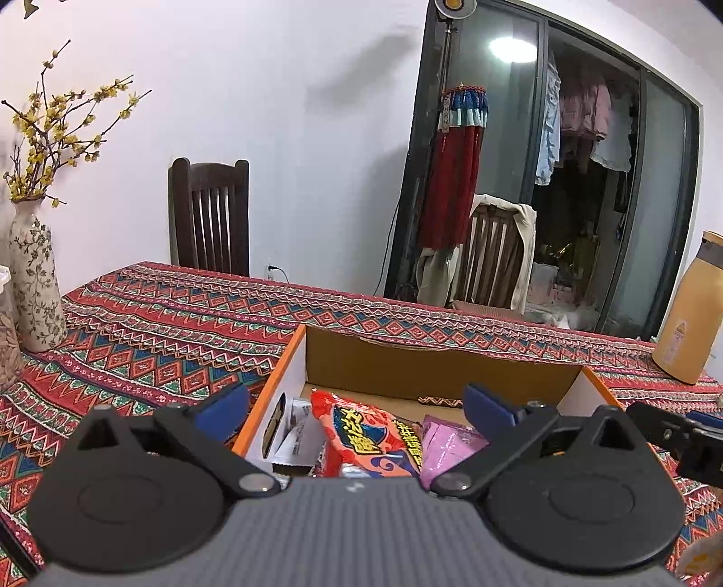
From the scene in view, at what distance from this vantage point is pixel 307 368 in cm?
34.4

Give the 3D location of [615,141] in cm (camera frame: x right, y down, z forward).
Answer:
(214.5, -132.6, 195.3)

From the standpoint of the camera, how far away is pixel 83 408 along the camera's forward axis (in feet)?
0.762

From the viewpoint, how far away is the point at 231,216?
1.000m

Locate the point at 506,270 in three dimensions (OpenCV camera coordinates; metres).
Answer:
(0.721, -0.147, 1.518)

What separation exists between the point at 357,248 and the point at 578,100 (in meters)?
2.322

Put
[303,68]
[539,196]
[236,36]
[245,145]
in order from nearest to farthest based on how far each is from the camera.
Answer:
[236,36], [245,145], [303,68], [539,196]

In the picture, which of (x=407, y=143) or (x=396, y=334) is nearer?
(x=396, y=334)

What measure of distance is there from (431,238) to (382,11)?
1.355 m

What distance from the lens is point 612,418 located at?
78mm

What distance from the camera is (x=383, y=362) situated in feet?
1.095

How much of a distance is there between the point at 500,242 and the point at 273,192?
3.528 feet

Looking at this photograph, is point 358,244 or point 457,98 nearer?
point 457,98

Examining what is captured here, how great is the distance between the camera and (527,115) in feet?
5.322

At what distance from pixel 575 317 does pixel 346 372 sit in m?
3.025

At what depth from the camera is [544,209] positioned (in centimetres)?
305.6

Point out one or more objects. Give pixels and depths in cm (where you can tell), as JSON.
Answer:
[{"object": "red packet", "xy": [362, 434], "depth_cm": 22.7}, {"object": "floral vase", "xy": [34, 276]}, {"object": "pink packet", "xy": [448, 445], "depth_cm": 25.8}, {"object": "open cardboard box", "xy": [434, 366], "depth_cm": 33.0}, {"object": "white packet", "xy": [298, 434], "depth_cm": 26.1}]

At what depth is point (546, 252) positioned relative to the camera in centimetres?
326.5
